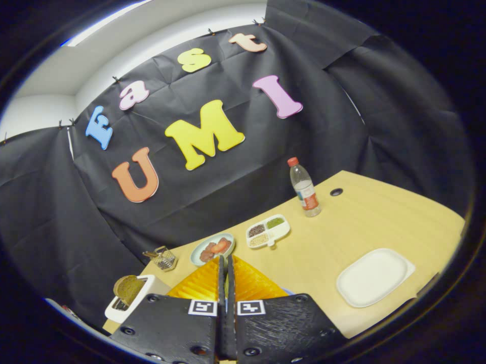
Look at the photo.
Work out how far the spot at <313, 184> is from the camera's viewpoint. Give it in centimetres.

90.8 centimetres

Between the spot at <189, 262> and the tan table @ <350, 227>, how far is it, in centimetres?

62.4 centimetres

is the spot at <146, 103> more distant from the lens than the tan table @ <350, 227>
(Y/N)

Y

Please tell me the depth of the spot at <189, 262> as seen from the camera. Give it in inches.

23.0 inches

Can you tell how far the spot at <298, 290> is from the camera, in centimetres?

26.7 centimetres

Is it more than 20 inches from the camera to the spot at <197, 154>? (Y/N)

Y

